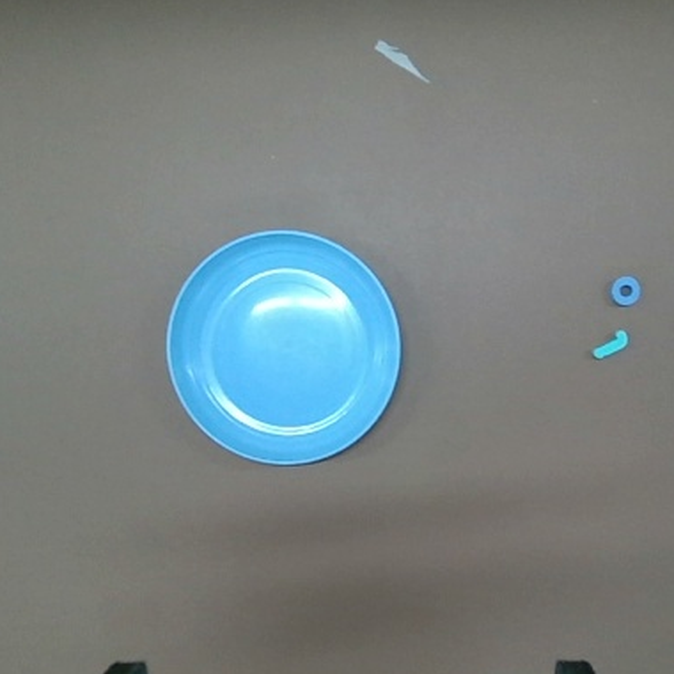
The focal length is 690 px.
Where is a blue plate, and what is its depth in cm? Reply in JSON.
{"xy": [282, 332], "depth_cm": 60.1}
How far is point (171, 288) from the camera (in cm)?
60.1
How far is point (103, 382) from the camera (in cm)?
60.9
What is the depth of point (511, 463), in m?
0.62
